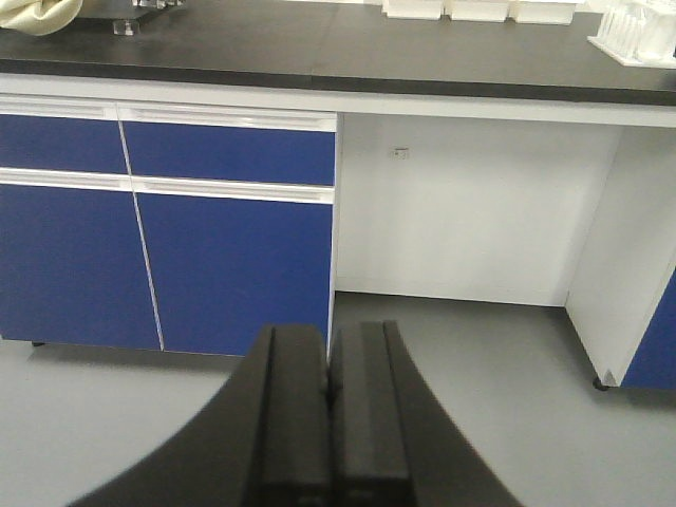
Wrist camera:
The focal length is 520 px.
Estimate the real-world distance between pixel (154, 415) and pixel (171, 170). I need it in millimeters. 564
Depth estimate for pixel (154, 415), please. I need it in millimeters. 1170
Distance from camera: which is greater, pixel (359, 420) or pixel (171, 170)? pixel (171, 170)
